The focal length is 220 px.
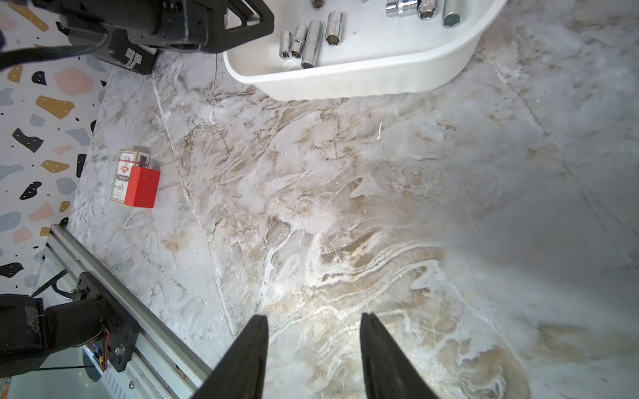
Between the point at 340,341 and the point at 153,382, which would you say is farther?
the point at 153,382

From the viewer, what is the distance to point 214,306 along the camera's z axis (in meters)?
0.290

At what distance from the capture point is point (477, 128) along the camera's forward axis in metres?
0.190

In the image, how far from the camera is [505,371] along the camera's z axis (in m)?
0.164

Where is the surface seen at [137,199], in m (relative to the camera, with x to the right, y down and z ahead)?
(-0.279, 0.002, 0.352)

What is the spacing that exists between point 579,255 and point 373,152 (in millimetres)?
164

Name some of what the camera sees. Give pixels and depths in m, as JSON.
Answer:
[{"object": "small red block", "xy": [141, 187], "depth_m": 0.355}, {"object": "printed card packet", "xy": [122, 179], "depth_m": 0.386}]

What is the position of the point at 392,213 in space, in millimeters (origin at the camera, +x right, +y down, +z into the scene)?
(73, 14, 210)

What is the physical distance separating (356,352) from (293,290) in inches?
3.24

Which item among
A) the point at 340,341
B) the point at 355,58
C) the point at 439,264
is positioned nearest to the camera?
the point at 439,264

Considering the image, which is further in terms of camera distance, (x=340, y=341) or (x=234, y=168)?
(x=234, y=168)

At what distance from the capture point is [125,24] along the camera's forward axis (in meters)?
0.138

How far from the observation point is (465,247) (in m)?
0.184

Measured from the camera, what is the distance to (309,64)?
0.847ft

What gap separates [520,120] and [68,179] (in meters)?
0.834

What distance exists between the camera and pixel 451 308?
0.183 metres

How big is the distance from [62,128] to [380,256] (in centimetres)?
72.9

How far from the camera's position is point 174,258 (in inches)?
13.14
